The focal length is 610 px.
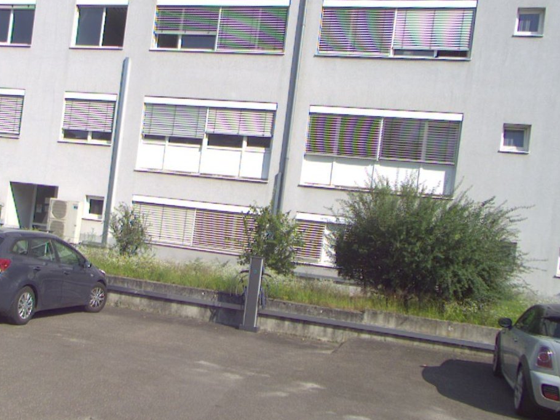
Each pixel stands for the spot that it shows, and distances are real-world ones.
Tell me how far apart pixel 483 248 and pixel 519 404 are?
4.89 metres

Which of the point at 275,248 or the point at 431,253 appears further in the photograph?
the point at 275,248

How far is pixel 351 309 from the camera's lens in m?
12.9

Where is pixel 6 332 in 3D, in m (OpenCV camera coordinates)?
(-3.94, 1.71, 8.20)

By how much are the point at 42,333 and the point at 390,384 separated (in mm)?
5119

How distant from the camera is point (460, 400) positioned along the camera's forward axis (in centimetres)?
846

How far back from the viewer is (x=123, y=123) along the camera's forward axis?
63.3 feet

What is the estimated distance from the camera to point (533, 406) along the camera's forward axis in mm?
7833

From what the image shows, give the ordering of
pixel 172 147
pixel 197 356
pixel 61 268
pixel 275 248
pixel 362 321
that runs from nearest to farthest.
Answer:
pixel 197 356 < pixel 61 268 < pixel 362 321 < pixel 275 248 < pixel 172 147

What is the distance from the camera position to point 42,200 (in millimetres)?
22031

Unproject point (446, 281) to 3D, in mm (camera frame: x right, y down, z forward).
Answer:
(3205, 1376, 12649)

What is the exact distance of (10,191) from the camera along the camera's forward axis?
64.8ft

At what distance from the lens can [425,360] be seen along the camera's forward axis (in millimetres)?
11026

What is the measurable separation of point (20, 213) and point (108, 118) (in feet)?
15.6

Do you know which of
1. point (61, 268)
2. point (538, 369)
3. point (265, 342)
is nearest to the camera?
point (538, 369)

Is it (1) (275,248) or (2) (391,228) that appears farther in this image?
(1) (275,248)

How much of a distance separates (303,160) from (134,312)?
7.88 meters

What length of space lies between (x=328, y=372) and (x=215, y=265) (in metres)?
7.04

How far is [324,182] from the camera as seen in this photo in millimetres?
18502

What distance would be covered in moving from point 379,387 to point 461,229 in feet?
15.8

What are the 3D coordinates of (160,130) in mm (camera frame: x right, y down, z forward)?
(-3849, -2453, 19224)

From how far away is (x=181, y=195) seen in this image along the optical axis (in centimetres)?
1884

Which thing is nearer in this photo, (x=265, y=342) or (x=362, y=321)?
(x=265, y=342)
